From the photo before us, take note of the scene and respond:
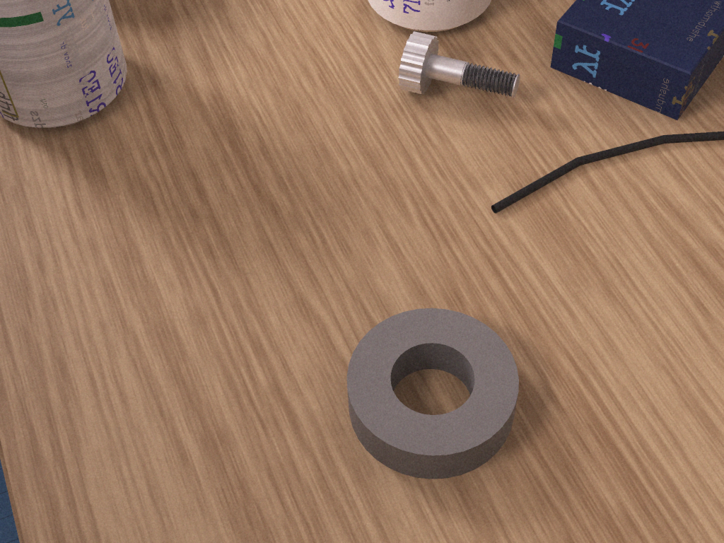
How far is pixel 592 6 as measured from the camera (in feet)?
1.681

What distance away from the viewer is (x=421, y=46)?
50.2 cm

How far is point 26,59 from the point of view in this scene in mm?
473

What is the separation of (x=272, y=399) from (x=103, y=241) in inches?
4.54

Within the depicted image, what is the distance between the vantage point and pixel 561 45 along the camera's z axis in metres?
0.516

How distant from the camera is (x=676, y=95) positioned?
495 mm

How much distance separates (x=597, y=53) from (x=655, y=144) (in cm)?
5.3

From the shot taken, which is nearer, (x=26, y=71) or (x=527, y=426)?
(x=527, y=426)

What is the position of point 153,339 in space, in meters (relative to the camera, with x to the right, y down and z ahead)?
(-0.087, 0.028, 0.438)

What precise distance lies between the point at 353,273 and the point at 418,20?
0.514 ft

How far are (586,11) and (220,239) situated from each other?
0.209 m

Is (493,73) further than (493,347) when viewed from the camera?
Yes

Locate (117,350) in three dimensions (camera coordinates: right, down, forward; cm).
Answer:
(-10.1, 3.3, 43.5)

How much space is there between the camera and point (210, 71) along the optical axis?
0.537m

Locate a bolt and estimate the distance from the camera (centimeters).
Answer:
[447,70], 50.6 centimeters

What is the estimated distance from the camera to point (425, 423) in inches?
15.31

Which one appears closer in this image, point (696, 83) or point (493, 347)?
point (493, 347)

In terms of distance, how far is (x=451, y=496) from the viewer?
39.1 centimetres
